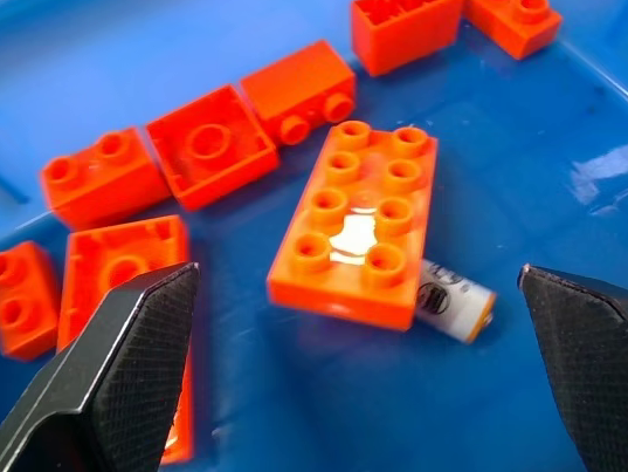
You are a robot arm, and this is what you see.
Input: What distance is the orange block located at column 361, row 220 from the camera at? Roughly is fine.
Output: Depth: 5 in.
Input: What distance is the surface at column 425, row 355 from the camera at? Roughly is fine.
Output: Depth: 5 in.
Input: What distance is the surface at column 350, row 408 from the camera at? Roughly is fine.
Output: Depth: 4 in.
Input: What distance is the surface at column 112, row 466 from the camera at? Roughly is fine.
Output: Depth: 2 in.
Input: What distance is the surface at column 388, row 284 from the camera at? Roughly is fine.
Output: Depth: 4 in.
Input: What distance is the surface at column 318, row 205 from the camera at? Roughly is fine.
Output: Depth: 5 in.
